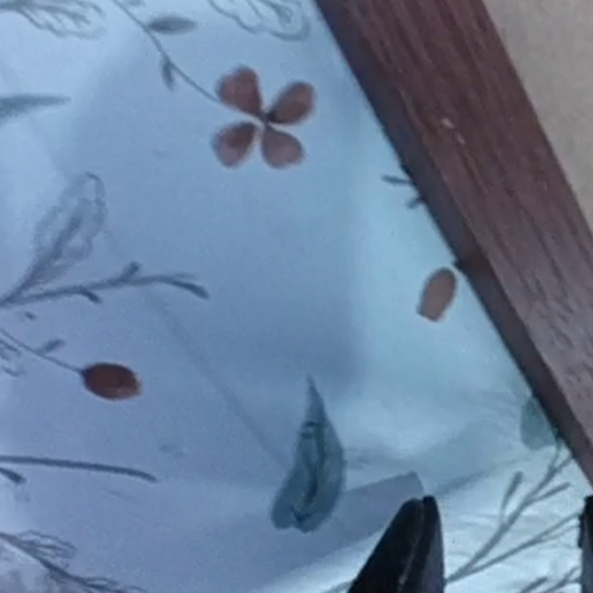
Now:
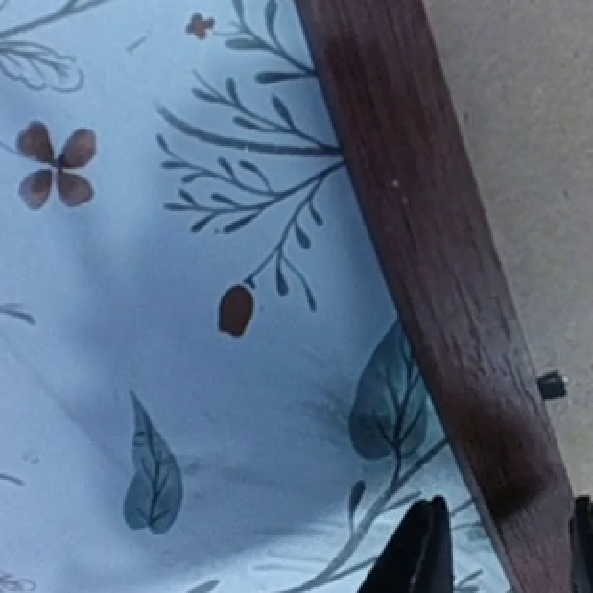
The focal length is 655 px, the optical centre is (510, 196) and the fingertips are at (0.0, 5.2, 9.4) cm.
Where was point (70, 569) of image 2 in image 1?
[194, 573]
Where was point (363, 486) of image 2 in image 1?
[521, 477]
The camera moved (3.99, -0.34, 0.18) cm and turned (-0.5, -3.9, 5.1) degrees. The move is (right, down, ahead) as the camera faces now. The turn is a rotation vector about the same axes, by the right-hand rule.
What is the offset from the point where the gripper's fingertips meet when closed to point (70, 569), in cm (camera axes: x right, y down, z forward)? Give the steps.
Match in image 1: (194, 573)
Lens distortion: too large to triangulate
Depth by eye ≈ 8.6 cm
Right of the camera ≈ -7.9 cm
Down from the camera ≈ 6.7 cm
From the fingertips = (right, down, depth) − fingertips = (-7.9, 6.7, 8.6) − (0.0, 5.2, 9.4) = (-7.9, 1.5, -0.8) cm
If I closed now, would that point be between the fingertips? no
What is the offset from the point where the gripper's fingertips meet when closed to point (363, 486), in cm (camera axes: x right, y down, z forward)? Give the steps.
Match in image 1: (521, 477)
Lens distortion: noticeable, but triangulation still works here
With the camera's turn undone = (521, 477) rotated by (0.5, 3.9, -5.1) degrees = (590, 468)
Shift in x = 590 − 363 = 227 px
Pixels from centre = 590 − 510 = 80 px
Depth = (focal length × move right − pixels from centre × move ahead) ÷ shift = (655 × 3.99 − 80 × 0.18) ÷ 227 = (2613.45 − 14.4) ÷ 227 = 2599.05 ÷ 227 = 11.4 cm
Right of the camera ≈ -2.8 cm
Down from the camera ≈ 5.6 cm
From the fingertips = (right, down, depth) − fingertips = (-2.8, 5.6, 11.4) − (0.0, 5.2, 9.4) = (-2.8, 0.4, 2.0) cm
If I closed now, would that point be between the fingertips? no
